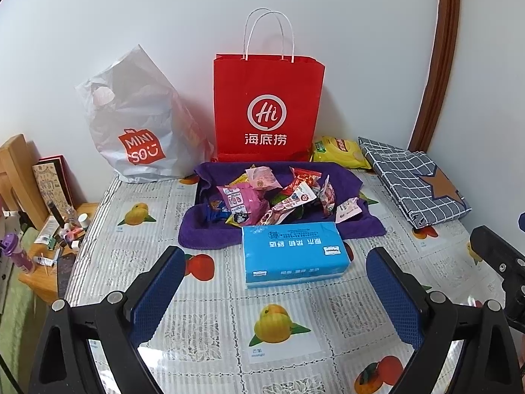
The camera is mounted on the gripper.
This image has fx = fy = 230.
If the centre marker had to be moved to sit on the star, should the marker go right or left?
=> right
If you push the star toward the centre of the photo, on which side of it are you, left or right?
=> right
